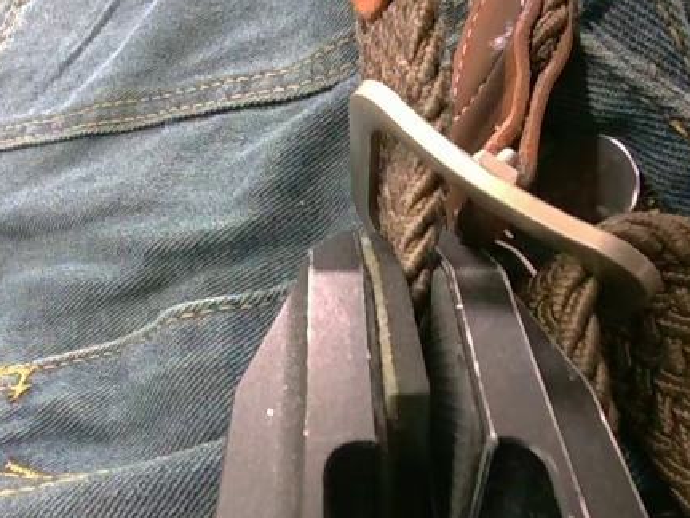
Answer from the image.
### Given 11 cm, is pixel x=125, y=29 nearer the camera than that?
nope

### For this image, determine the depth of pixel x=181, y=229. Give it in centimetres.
~15.5 cm

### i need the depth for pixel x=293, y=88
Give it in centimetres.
~16.2 cm

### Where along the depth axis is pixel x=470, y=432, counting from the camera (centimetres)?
~6.1 cm

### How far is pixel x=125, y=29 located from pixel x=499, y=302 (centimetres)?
~19.1 cm

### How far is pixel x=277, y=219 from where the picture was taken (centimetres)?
~14.4 cm

